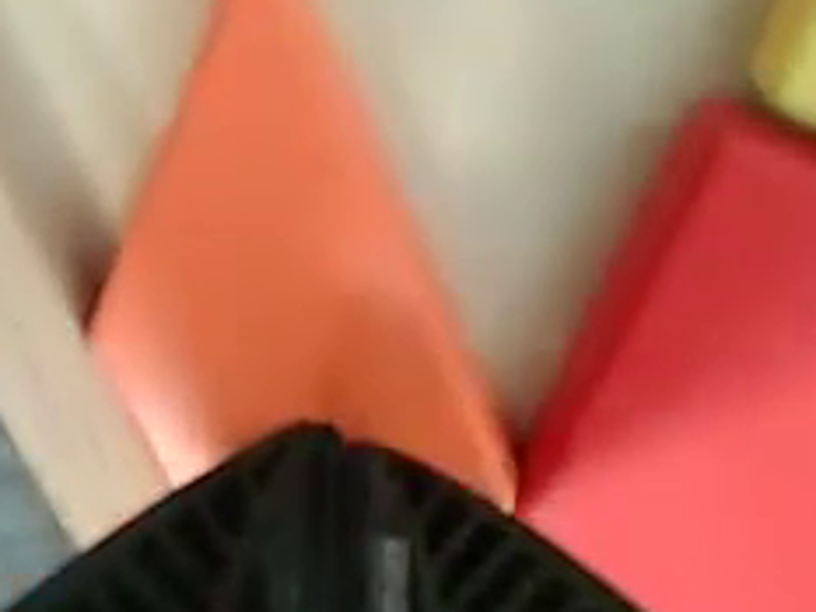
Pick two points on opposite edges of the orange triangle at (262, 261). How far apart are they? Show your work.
Physical size ≈ 2.6 cm
Endpoints: (91, 336), (403, 201)
Apparent size = √((403 − 91)² + (336 − 201)²) = 340 px
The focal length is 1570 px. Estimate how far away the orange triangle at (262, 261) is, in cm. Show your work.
Distance from the camera = focal length × physical size / apparent size = 1570 × 2.6 / 340 = 12.0 cm
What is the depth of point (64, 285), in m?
0.116
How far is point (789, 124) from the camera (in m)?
0.113
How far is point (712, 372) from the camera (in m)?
0.117
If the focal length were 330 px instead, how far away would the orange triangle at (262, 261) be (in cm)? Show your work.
Distance from the camera = focal length × physical size / apparent size = 330 × 2.6 / 340 = 2.5 cm
